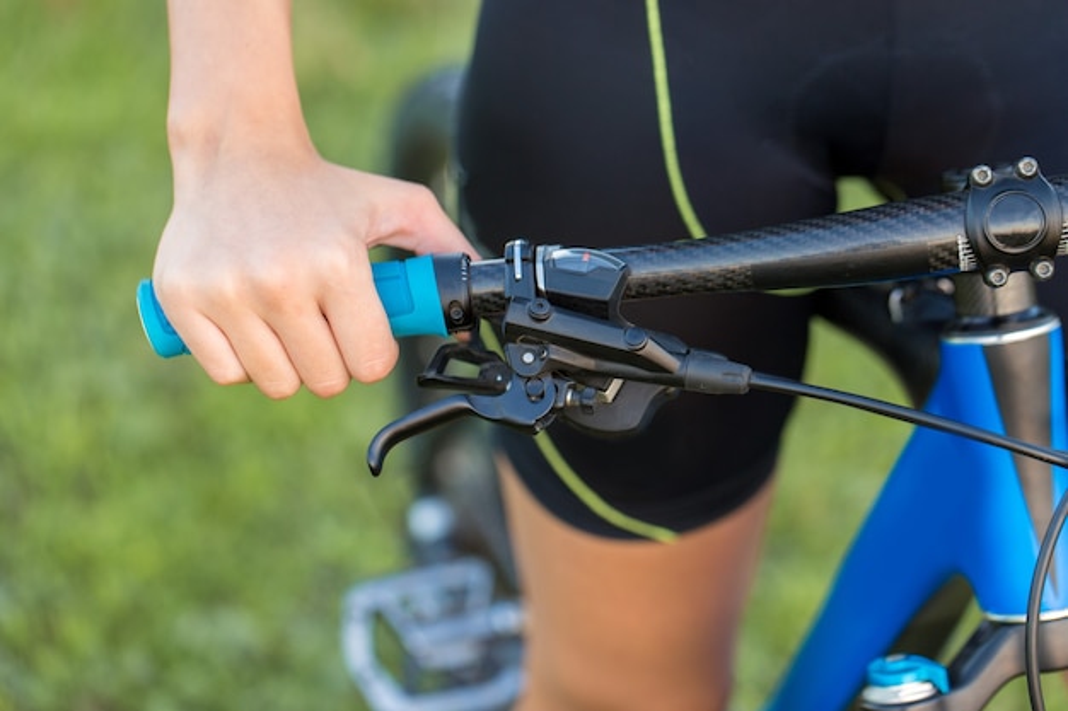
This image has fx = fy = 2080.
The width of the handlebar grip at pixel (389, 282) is 2.9 cm.
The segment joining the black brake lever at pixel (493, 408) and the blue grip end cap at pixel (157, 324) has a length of 14.7 cm.
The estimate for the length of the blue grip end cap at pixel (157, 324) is 3.3 cm.
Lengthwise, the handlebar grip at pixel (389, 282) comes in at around 11.8 cm.
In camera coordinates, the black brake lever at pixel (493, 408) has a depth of 80.4 cm.
